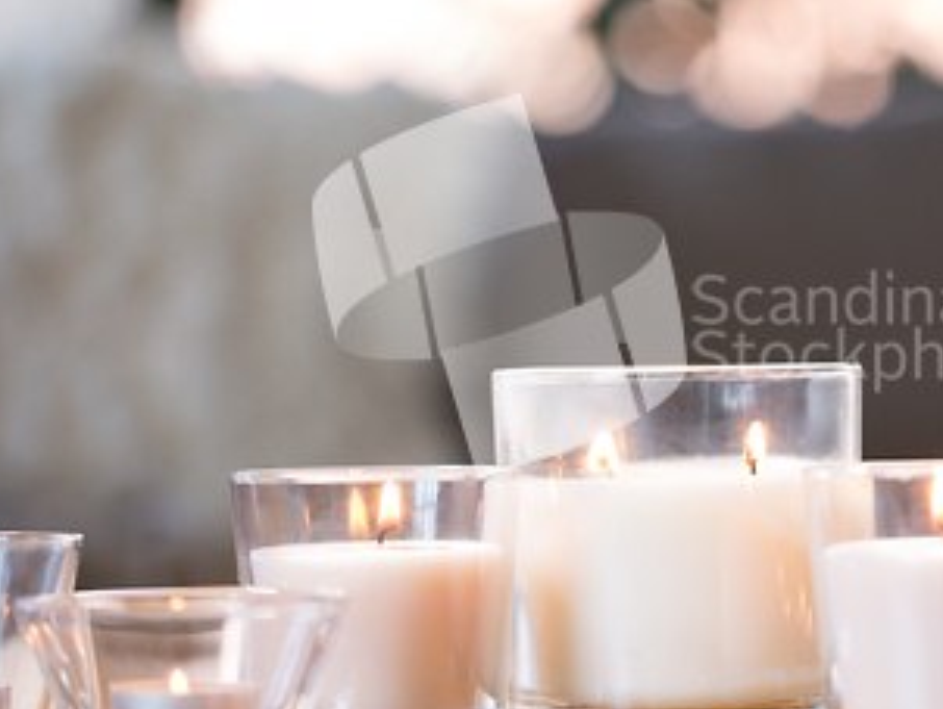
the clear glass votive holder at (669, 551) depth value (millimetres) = 739
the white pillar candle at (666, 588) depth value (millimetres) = 738
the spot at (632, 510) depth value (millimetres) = 741
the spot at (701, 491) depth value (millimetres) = 741
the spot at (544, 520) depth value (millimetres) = 750
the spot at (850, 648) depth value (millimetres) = 677
